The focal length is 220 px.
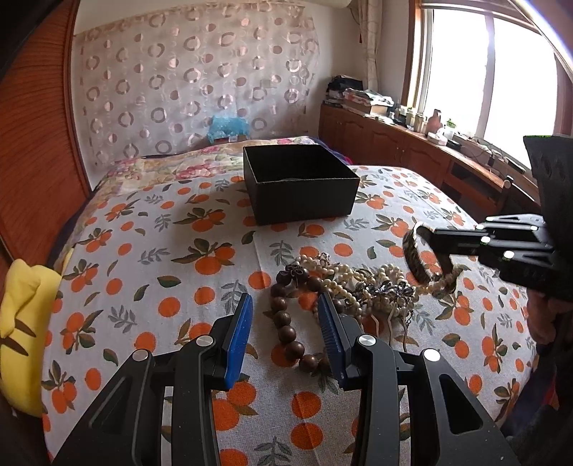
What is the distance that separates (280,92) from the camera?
1733mm

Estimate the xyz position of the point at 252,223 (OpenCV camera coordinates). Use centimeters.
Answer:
(-4.0, -2.5, 26.1)

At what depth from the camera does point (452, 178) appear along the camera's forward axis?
100.1cm

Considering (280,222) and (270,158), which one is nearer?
(280,222)

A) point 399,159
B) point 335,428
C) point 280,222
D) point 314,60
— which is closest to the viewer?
point 335,428

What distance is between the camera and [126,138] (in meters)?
1.421

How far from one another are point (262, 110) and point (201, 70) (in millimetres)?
718

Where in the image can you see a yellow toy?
(22, 323)

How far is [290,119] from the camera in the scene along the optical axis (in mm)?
1942

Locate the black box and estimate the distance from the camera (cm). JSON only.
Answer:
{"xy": [299, 183], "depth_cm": 23.2}

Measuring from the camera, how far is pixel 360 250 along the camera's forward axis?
23.9cm

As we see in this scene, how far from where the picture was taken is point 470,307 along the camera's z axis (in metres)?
0.180

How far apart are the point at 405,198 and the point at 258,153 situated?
0.261 meters

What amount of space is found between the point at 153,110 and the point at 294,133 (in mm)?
1412

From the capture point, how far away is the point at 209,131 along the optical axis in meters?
1.764

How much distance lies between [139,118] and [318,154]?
194.5 centimetres

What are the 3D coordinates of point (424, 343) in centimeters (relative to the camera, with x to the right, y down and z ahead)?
(12.5, 8.9, 15.5)

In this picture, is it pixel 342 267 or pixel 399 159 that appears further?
pixel 399 159

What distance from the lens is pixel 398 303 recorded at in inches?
6.49

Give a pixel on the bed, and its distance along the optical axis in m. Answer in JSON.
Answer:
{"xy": [186, 272], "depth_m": 0.200}
